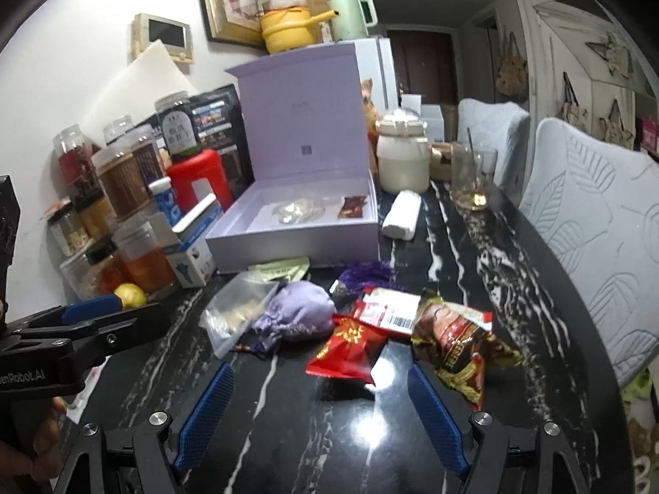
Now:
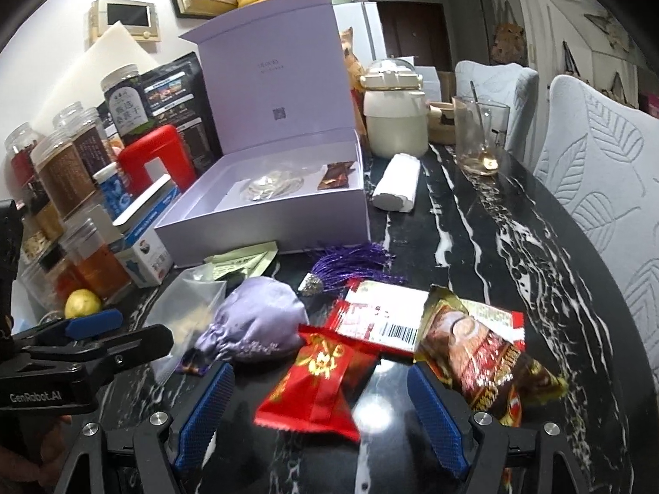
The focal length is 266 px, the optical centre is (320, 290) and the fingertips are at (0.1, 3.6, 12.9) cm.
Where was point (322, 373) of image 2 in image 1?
[352, 340]
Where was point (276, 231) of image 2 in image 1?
[307, 250]
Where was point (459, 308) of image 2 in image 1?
[442, 303]
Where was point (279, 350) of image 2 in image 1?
[317, 332]
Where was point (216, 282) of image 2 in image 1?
[270, 283]
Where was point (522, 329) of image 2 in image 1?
[490, 323]
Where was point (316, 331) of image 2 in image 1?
[345, 317]
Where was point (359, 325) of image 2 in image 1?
[373, 316]
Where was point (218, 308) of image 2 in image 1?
[272, 301]
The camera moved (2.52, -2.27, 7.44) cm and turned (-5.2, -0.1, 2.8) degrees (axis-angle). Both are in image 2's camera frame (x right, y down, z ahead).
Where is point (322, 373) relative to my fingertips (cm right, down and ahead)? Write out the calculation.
Same point in image 1: (352, 340)
Lens distortion: small
Without the rotation = (352, 340) rotated by (5.2, 0.1, -2.8) degrees = (354, 314)
Parallax in y = 314 − 373 = -59 px
Pixels from centre = 314 − 290 = 24 px
Depth = (focal length × move down − pixels from centre × move ahead) / parallax = (266 × (-2.27) − 24 × 7.44) / (-59) = (-603.82 − 178.56) / (-59) = -782.38 / (-59) = 13.3 cm
Right of the camera = (x − centre x) × depth / focal length = (322 − 320) × 13.3 / 266 = 0.1 cm
Down from the camera = (y − centre y) × depth / focal length = (373 − 290) × 13.3 / 266 = 4.2 cm
Offset = (right, down, depth) − fingertips = (0.1, 4.2, 13.3) − (0.1, 3.6, 12.9) = (0.0, 0.6, 0.4) cm
Is that point where the fingertips would close? yes
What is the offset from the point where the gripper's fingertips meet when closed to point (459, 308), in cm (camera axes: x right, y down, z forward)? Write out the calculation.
Same point in image 1: (442, 303)
Lens distortion: large, but it mostly cancels out here
Without the rotation = (442, 303) rotated by (5.2, 0.1, -2.8) degrees = (443, 273)
Parallax in y = 273 − 308 = -35 px
Pixels from centre = 273 − 290 = -17 px
Depth = (focal length × move down − pixels from centre × move ahead) / parallax = (266 × (-2.27) − (-17) × 7.44) / (-35) = (-603.82 − (-126.48)) / (-35) = -477.34 / (-35) = 13.6 cm
Right of the camera ≈ 7.9 cm
Down from the camera ≈ 1.0 cm
Offset = (right, down, depth) − fingertips = (7.9, 1.0, 13.6) − (0.1, 3.6, 12.9) = (7.8, -2.6, 0.7) cm
Is that point where the fingertips would close? no
